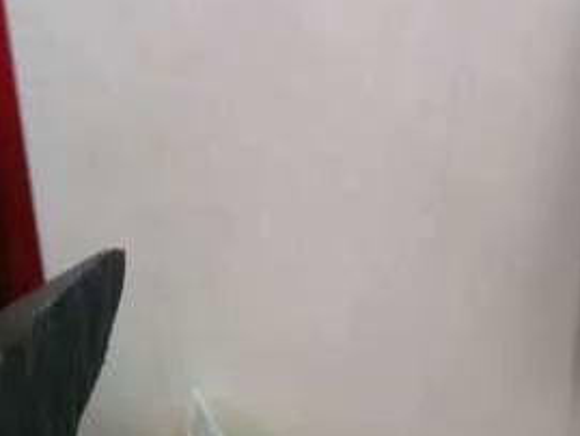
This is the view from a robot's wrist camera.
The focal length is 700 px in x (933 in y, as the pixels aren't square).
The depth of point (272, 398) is 24.2 in.
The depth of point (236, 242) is 22.6 in.
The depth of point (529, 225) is 20.6 in.
